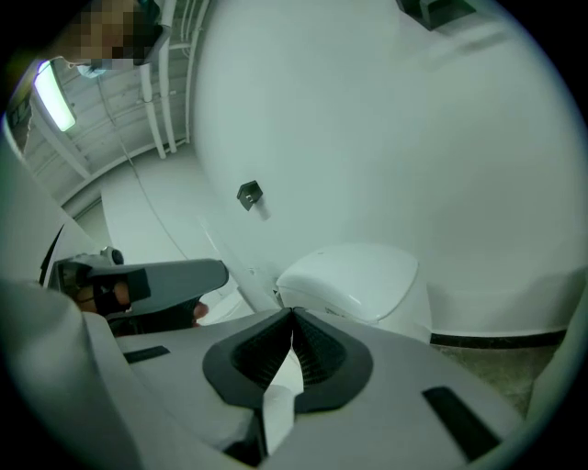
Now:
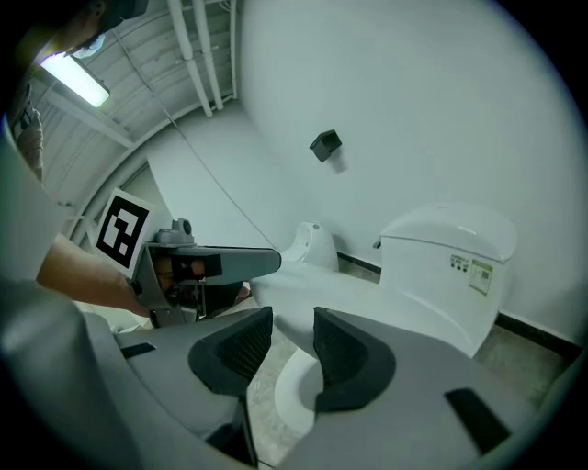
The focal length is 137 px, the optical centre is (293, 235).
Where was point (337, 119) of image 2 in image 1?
[257, 171]
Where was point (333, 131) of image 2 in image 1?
[255, 182]
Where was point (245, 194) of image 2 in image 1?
[190, 238]
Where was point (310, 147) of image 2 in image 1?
[237, 196]
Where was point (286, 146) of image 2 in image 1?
[226, 193]
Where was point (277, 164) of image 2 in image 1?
[222, 209]
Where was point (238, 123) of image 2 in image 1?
[189, 167]
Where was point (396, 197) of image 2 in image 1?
[311, 240]
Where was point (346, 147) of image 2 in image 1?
[267, 196]
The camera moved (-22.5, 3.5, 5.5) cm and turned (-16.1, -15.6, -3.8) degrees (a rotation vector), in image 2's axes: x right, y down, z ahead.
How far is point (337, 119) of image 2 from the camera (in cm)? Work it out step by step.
In image 1: (257, 171)
Lens distortion: too large to triangulate
Depth by eye ≈ 59.6 cm
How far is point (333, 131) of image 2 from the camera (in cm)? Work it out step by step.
In image 1: (255, 182)
Lens distortion: too large to triangulate
Depth by eye ≈ 66.8 cm
